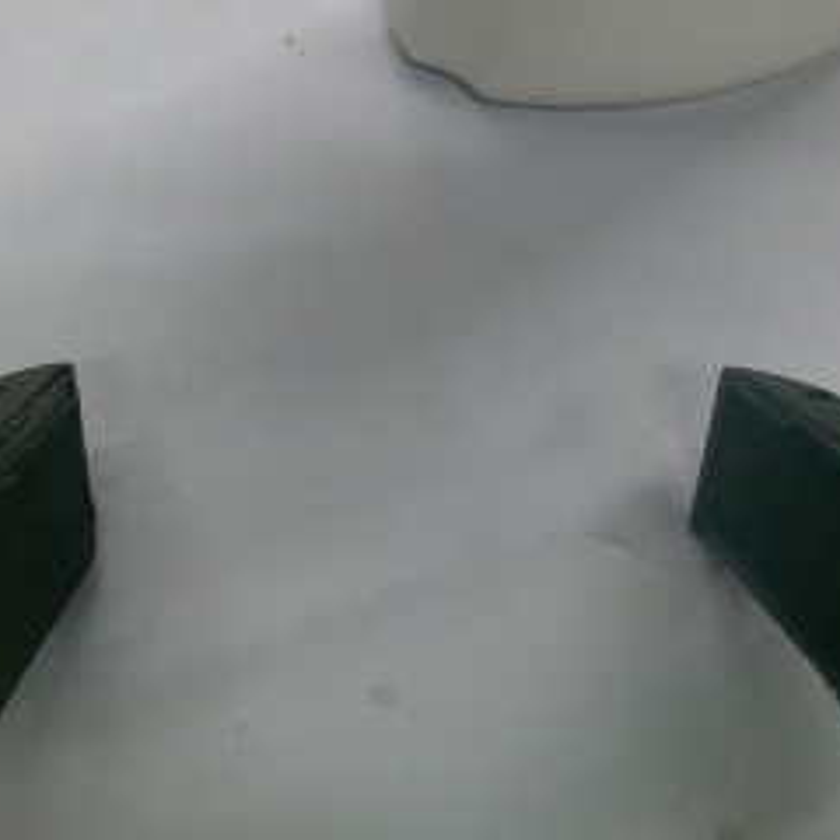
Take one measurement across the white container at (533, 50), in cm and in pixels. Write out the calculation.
Actual size ≈ 8.0 cm
Edges: (407, 52), (831, 52)
Size in pixels = 831 - 407 = 424 px
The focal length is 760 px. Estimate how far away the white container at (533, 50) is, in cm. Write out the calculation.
Depth = focal length · actual size / size in pixels = 760 · 8.0 / 424 = 14.3 cm
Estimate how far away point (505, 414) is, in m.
0.111
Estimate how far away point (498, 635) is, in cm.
9.8
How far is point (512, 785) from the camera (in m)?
0.091
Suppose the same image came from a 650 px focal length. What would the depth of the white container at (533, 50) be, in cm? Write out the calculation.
Depth = focal length · actual size / size in pixels = 650 · 8.0 / 424 = 12.3 cm
